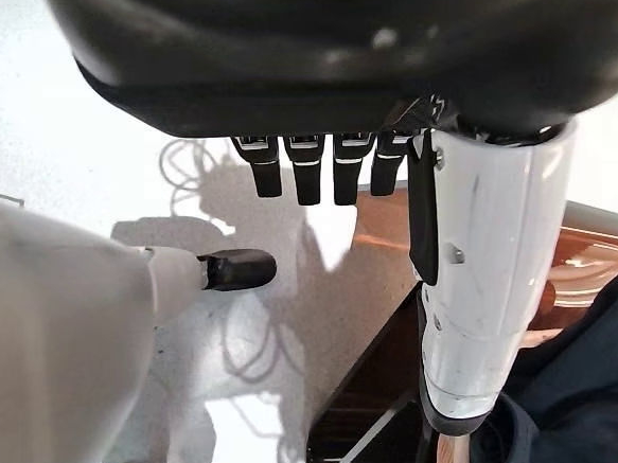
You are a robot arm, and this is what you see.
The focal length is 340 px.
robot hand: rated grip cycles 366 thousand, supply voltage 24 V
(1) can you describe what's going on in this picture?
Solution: a robot hand with black fingertips and white parts reaches in over a pale, sunlit surface covered in shadows. at the right there's a shiny orange-brown, see-through looking object, with some dark fabric near the lower corner.
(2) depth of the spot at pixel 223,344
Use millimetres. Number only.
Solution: 520
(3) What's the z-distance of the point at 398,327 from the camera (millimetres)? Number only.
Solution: 328
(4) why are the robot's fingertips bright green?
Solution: they aren't, they're black
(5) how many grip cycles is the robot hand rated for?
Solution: 366 thousand
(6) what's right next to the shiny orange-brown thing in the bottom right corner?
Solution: some dark fabric
